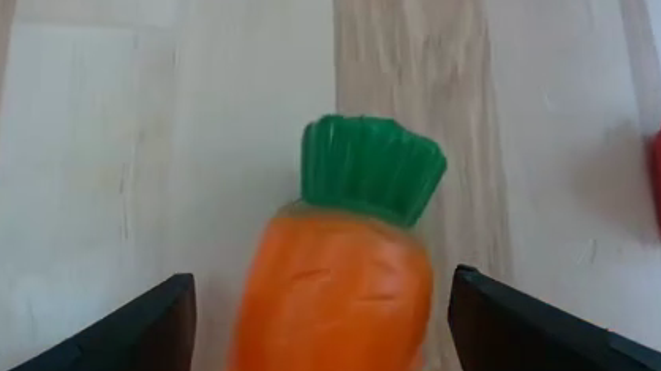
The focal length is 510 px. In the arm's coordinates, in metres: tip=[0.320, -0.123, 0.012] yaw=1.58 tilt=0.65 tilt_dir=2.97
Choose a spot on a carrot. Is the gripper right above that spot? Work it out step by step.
Carrot: pixel (328, 333)
Spot straight below the gripper: (319, 294)
Offset right in the picture ≈ -0.003 m
Offset up in the picture ≈ -0.009 m
Picture right, in the arm's axes = (cos(yaw), sin(yaw)) = (cos(1.58), sin(1.58)) = (-0.009, 1.000)
Picture up, in the arm's axes = (-sin(yaw), cos(yaw)) = (-1.000, -0.009)
Move = offset right * picture right + offset up * picture up = -0.003 * (-0.009, 1.000) + (-0.009) * (-1.000, -0.009) = (0.009, -0.003) m
Goal = tip + move = (0.320, -0.123) + (0.009, -0.003) = (0.329, -0.126) m
Distance to move = sqrt(0.009^2 + (-0.003)^2) = 0.009 m
Lined up (within 0.02 m)? 0.009 < 0.02, so yes
